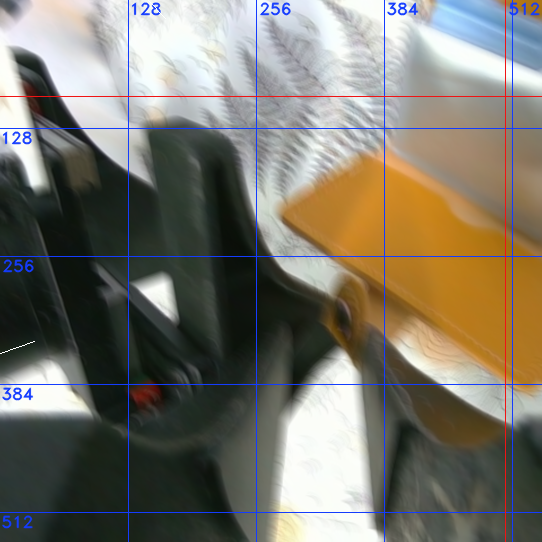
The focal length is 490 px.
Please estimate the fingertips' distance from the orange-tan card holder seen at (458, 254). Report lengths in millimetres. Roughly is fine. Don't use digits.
fifty-nine millimetres
